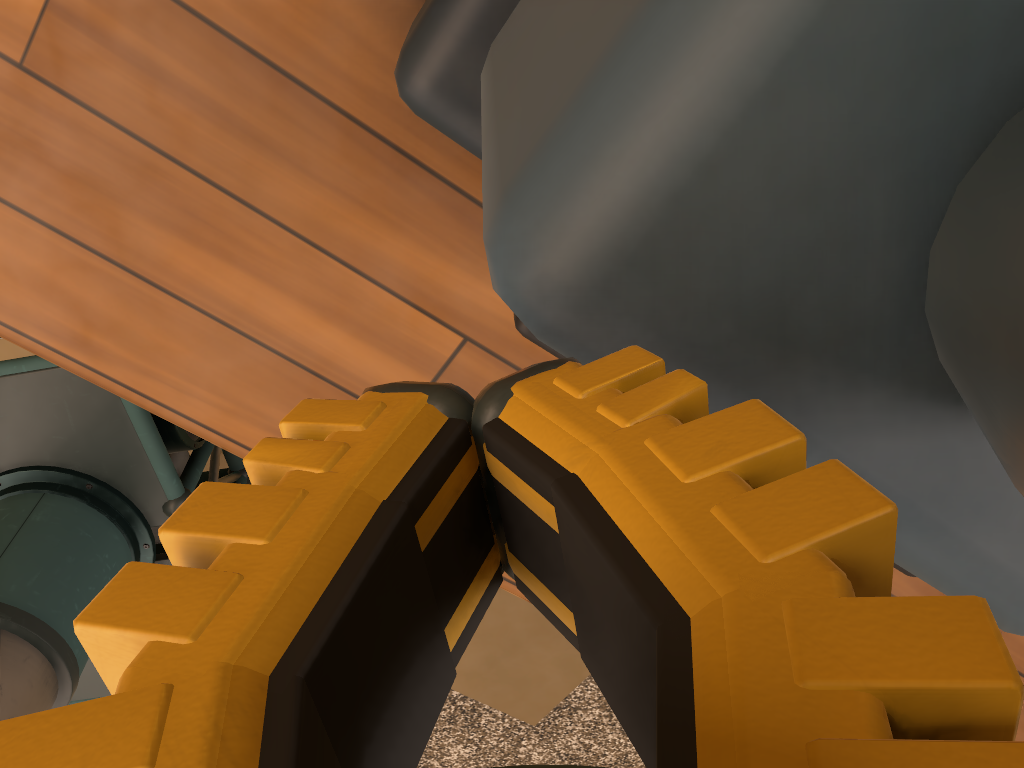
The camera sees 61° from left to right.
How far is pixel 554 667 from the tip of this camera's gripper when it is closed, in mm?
1771

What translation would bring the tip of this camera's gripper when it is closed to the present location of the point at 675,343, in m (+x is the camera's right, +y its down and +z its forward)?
(0.028, -0.023, 0.018)

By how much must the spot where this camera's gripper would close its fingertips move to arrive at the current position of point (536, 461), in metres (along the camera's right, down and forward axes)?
(0.005, -0.008, -0.017)

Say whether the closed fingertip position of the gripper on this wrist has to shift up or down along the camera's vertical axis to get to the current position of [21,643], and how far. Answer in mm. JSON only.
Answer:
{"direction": "down", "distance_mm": 211}

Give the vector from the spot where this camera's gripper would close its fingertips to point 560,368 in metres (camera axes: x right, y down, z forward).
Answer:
(0.009, -0.019, -0.004)

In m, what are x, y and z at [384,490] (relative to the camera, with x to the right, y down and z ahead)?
(-0.015, 0.012, 0.099)

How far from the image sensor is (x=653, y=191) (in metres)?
0.124

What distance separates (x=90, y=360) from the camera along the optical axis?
426mm

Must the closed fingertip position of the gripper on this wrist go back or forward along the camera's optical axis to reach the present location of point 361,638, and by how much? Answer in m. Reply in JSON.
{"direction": "back", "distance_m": 0.030}

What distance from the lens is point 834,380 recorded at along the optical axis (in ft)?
0.459

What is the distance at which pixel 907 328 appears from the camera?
13.5cm

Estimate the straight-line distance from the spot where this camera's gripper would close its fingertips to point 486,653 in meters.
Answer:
1.731

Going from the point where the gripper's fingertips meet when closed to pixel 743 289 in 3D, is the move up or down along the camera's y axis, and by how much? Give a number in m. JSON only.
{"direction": "up", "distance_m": 0.031}

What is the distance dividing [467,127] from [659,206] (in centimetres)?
17.7

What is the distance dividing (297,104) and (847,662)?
1.154 ft

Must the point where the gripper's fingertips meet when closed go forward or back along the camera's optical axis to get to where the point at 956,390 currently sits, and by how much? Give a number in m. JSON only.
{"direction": "forward", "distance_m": 0.025}

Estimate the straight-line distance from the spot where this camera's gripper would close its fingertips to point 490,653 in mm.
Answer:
1731

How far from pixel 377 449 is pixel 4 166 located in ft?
1.169

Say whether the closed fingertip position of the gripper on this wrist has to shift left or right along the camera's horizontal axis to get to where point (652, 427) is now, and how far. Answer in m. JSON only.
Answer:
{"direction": "right", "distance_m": 0.018}

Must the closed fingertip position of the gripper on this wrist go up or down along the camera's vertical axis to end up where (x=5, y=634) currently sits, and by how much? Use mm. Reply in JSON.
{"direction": "down", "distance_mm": 202}
